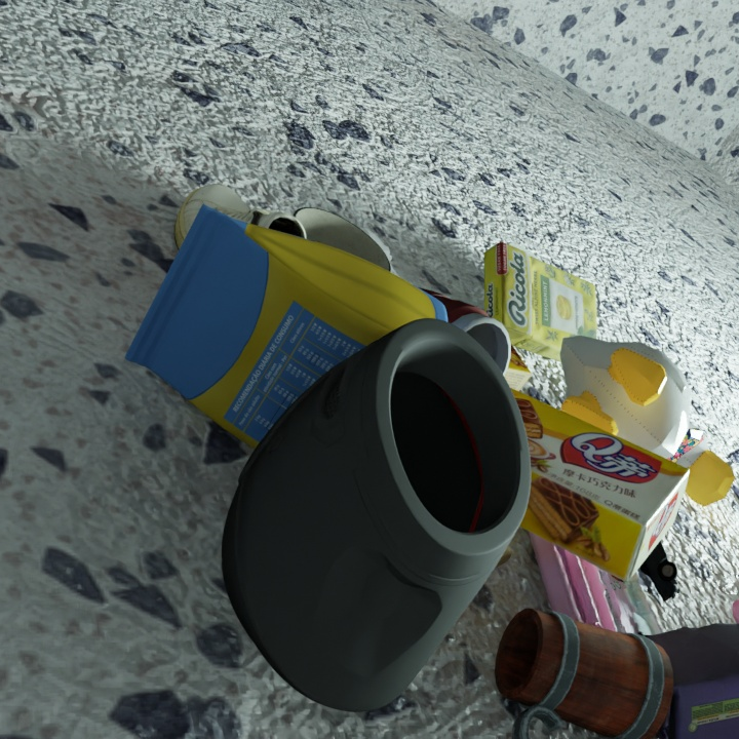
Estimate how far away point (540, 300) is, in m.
1.191
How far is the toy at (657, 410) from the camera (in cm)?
108.6
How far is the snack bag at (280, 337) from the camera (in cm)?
73.0
